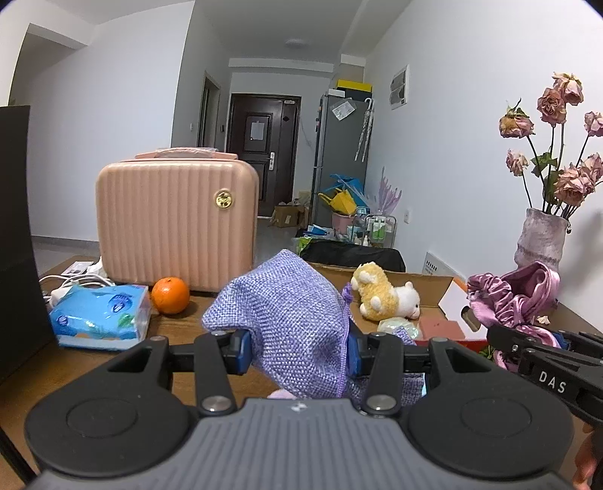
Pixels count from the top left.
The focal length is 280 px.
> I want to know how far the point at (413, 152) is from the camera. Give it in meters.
~1.756 meters
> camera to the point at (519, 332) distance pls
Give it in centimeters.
~15.1 centimeters
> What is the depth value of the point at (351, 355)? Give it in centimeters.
~11.0 centimeters
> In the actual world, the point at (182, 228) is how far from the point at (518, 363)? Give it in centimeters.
~47.1 centimeters
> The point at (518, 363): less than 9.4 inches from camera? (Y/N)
Y
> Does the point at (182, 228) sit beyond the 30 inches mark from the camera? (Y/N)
N
